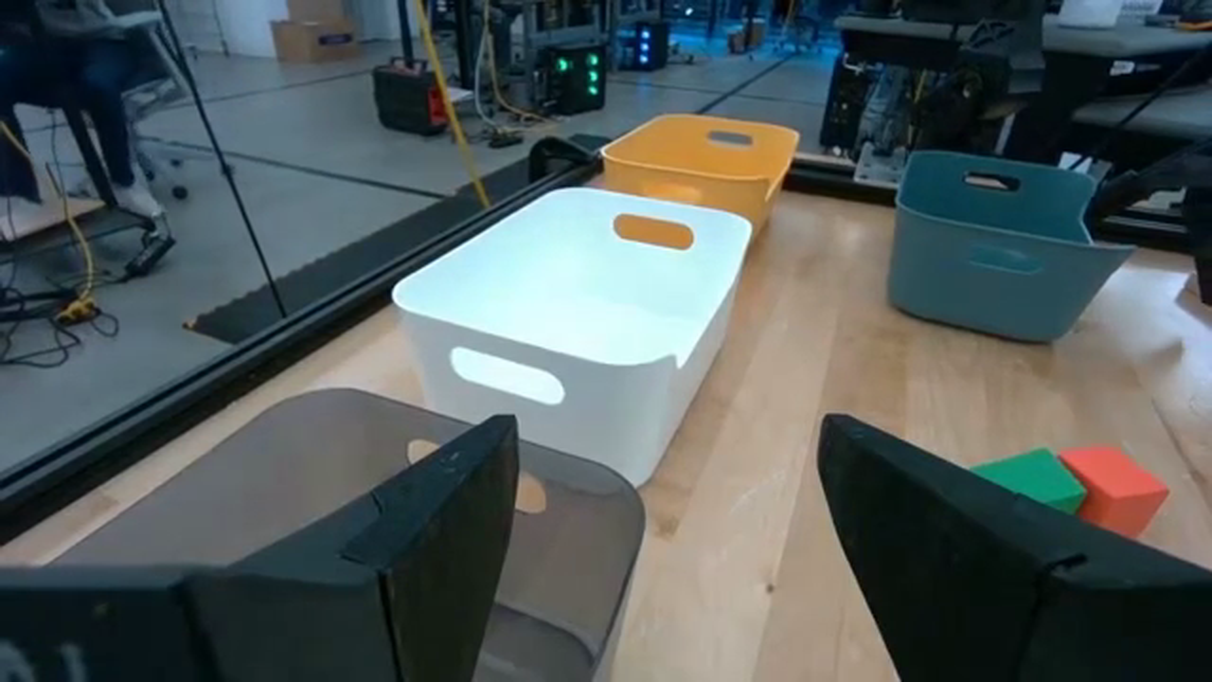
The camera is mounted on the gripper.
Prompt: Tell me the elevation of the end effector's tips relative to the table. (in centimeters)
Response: 14.0 centimeters

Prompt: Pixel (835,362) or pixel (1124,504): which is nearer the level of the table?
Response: pixel (835,362)

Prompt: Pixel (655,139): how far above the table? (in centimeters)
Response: 6.1 centimeters

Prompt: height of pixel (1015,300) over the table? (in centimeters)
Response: 2.5 centimeters

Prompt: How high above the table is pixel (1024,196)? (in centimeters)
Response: 5.2 centimeters

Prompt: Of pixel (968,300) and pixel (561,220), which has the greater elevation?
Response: pixel (561,220)

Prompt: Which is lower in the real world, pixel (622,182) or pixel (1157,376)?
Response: pixel (1157,376)

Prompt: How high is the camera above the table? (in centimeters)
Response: 21.4 centimeters

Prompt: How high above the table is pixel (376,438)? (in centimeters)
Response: 6.6 centimeters

